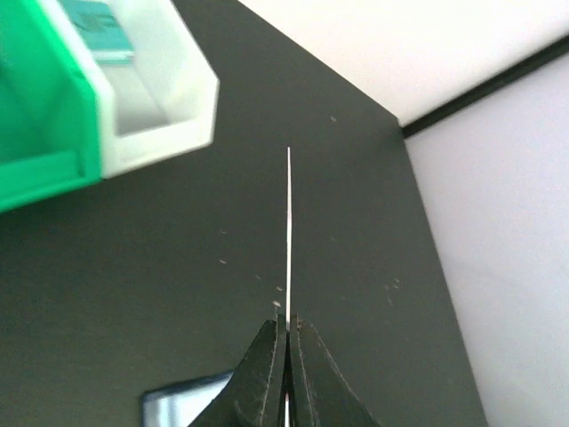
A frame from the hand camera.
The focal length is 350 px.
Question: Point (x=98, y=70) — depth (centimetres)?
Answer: 23.4 centimetres.

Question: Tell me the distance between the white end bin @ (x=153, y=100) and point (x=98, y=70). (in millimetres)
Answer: 125 millimetres.

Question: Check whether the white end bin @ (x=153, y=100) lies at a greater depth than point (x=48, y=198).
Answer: Yep.

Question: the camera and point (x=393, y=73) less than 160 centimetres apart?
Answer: Yep.

